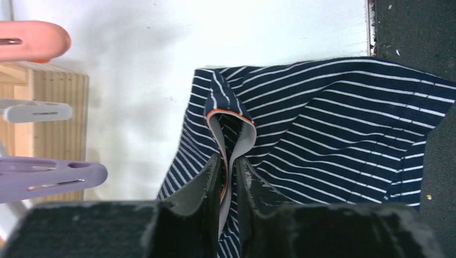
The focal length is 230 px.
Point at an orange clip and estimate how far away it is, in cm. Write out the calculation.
Location: (34, 40)
Edge pixels: (35, 21), (35, 62)
Size in pixels = 62 - 21 = 41 px
Actual size ≈ 1.6 cm
Depth = focal length × actual size / size in pixels = 230 × 1.6 / 41 = 9.0 cm
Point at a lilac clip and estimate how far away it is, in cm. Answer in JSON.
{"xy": [35, 177], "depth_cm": 12.6}
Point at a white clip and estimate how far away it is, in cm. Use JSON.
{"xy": [21, 110], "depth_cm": 19.0}
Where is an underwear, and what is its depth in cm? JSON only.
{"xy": [328, 121], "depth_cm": 13.4}
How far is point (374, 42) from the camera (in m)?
0.126
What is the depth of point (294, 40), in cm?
14.5
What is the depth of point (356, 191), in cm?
13.3
